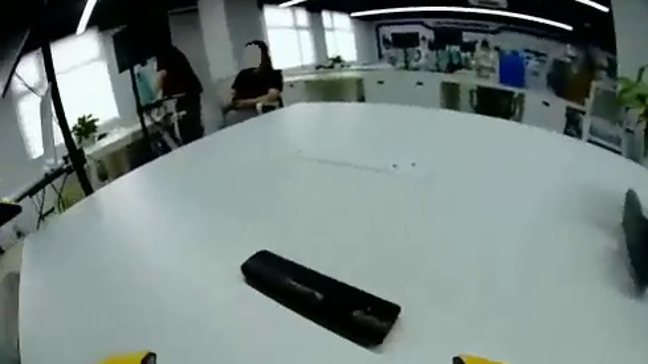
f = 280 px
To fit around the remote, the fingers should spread 4.1 centimetres.
